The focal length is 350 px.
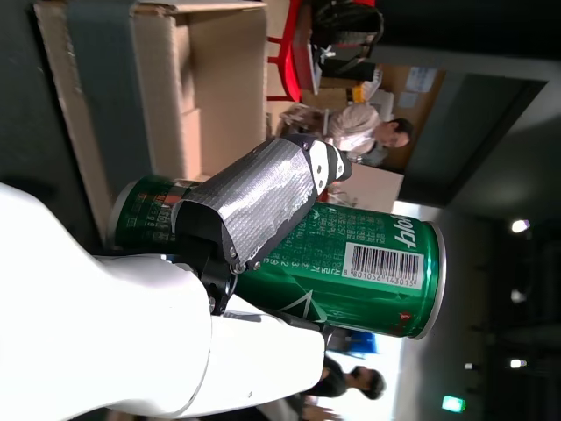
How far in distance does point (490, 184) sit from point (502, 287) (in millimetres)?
1294

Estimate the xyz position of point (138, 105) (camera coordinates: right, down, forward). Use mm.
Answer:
(-96, -71, 226)

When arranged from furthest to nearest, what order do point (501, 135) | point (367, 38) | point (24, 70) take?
1. point (501, 135)
2. point (367, 38)
3. point (24, 70)

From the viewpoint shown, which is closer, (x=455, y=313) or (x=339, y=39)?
(x=339, y=39)

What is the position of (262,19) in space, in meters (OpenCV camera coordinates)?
(-0.021, -0.197, 0.348)

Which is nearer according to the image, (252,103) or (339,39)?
(252,103)

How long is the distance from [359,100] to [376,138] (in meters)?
1.896

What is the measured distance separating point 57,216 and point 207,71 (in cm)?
22.5

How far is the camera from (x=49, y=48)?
0.220 metres

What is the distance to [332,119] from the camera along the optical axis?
7.711 ft

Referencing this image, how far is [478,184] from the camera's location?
4066 mm

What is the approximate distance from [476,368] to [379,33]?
402.0cm

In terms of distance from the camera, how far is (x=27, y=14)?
0.213 meters

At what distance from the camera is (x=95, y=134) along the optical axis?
248 mm

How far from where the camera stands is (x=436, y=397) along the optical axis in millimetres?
4034

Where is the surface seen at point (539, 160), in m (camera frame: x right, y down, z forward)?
(2.640, -0.531, 3.492)

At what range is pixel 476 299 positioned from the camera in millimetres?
4208

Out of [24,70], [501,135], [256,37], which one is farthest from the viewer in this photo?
[501,135]

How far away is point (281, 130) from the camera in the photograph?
248.8cm

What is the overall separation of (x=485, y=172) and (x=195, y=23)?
14.103 feet

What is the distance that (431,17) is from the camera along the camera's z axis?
3.281 m

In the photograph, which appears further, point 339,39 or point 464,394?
point 464,394

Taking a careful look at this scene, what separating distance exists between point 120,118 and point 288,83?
5.557ft
